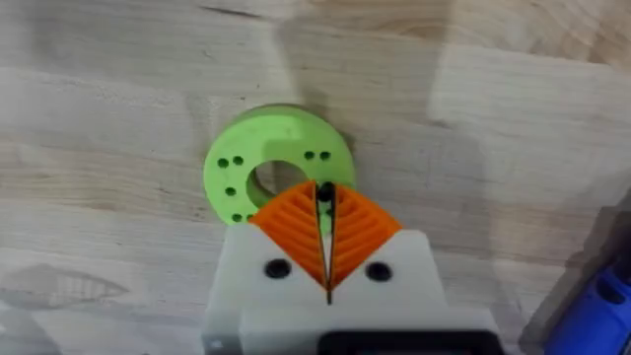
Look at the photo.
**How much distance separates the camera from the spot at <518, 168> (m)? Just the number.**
0.22

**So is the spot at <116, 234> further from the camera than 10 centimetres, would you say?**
yes

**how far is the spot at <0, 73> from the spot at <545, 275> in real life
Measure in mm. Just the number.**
368

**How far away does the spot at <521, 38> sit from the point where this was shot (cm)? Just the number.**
18

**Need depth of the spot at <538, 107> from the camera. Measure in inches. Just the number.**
8

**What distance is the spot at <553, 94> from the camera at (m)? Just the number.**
0.19

